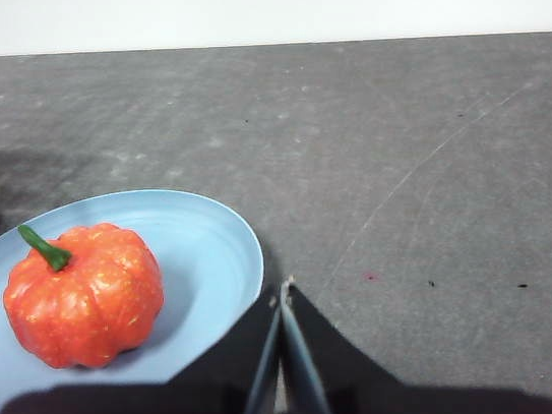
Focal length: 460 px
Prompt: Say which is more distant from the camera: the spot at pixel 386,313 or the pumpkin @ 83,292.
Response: spot at pixel 386,313

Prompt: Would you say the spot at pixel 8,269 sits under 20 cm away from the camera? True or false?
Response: False.

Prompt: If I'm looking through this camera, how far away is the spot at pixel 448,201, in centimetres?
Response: 35.3

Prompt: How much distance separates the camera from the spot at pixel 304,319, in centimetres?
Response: 10.4

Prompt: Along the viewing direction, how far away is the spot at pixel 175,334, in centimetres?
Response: 27.0

